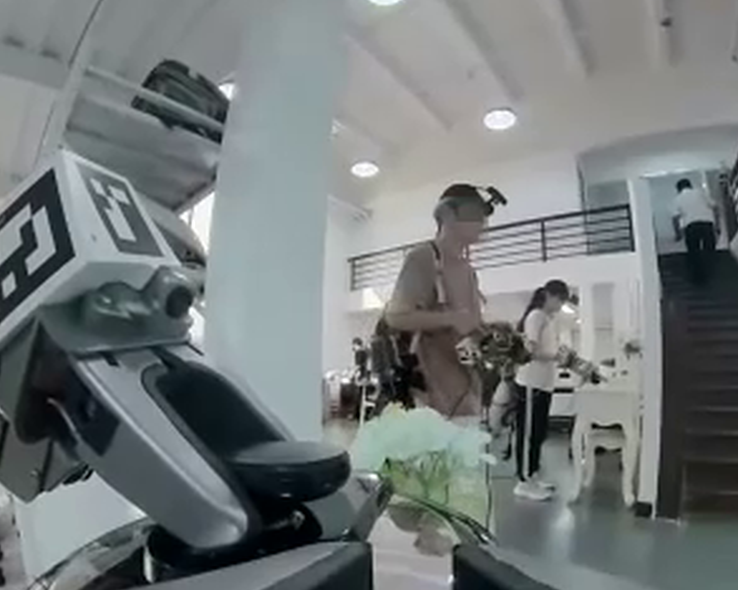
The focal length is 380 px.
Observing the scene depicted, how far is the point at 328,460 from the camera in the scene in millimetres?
153

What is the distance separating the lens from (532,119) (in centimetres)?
660.8

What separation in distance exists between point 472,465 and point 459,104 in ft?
25.217

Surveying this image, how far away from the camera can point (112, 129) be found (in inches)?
41.30

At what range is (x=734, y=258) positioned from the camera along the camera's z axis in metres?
3.955

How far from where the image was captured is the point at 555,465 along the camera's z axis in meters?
2.915

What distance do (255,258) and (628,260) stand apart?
615.6 centimetres

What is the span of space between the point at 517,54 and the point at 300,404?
22.602 ft

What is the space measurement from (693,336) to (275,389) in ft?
12.800

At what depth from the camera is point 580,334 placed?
219.43 inches

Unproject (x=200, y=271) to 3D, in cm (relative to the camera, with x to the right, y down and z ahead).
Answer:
(-52.9, -8.4, 117.7)

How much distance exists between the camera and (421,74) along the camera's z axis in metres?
6.231

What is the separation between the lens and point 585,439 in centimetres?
227.8

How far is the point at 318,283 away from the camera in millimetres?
1080

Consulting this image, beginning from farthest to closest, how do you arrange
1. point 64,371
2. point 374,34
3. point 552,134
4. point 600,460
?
point 552,134
point 374,34
point 600,460
point 64,371

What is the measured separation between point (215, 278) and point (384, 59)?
6.280 m

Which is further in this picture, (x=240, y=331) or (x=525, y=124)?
(x=525, y=124)

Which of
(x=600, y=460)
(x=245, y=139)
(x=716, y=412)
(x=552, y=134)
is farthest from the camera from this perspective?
(x=552, y=134)

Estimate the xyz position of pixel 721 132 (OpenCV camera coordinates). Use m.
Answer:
(5.590, -2.937, 4.638)

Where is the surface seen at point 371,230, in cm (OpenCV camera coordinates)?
(4.6, -139.2, 831.6)

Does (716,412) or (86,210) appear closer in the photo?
(86,210)

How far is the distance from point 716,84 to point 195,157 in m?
7.705

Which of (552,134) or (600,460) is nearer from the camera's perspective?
(600,460)
